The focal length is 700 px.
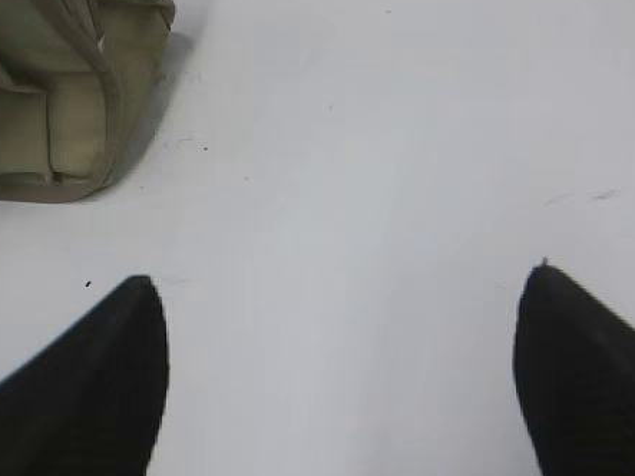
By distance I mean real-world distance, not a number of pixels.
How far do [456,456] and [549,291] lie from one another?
0.250m

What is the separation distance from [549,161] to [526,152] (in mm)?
14

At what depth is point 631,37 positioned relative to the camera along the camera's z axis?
442 mm

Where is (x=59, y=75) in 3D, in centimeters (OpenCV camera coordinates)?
(-14.1, -9.0, 38.9)

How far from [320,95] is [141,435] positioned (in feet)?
1.162

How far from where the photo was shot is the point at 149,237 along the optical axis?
40.6 cm

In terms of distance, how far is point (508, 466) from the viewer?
0.332 m

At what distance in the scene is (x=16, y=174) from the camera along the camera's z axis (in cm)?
41.8

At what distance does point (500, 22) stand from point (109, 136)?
0.858 ft

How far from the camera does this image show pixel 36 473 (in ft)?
0.255

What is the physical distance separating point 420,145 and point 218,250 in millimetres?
135

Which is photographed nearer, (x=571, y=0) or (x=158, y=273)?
(x=158, y=273)

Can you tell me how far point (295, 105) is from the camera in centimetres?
44.1

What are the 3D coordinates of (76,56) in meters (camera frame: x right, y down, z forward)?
(-0.127, -0.096, 0.372)

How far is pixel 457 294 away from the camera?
1.228 feet

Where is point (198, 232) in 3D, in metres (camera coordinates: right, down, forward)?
(-0.068, -0.003, 0.405)

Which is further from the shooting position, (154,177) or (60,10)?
(154,177)

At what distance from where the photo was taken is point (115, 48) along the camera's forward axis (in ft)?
1.385

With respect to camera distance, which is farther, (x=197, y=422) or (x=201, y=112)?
(x=201, y=112)

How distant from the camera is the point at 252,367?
14.36 inches

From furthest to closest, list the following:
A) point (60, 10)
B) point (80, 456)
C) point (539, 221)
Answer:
point (539, 221)
point (60, 10)
point (80, 456)

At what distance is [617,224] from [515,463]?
144 millimetres

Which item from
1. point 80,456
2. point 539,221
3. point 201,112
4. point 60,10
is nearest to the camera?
point 80,456
